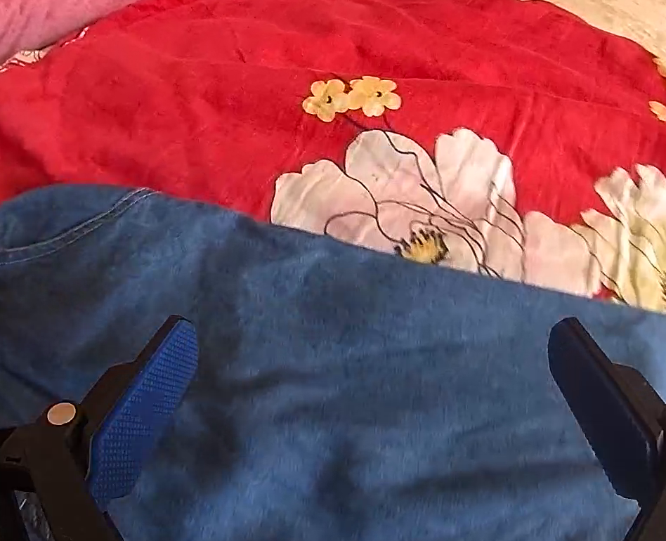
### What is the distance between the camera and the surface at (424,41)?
26.2 cm

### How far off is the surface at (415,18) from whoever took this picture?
28.3 cm

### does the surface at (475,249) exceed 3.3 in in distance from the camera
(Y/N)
Y

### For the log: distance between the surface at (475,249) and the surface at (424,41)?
16.9 cm

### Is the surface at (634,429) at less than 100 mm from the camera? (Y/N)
Y

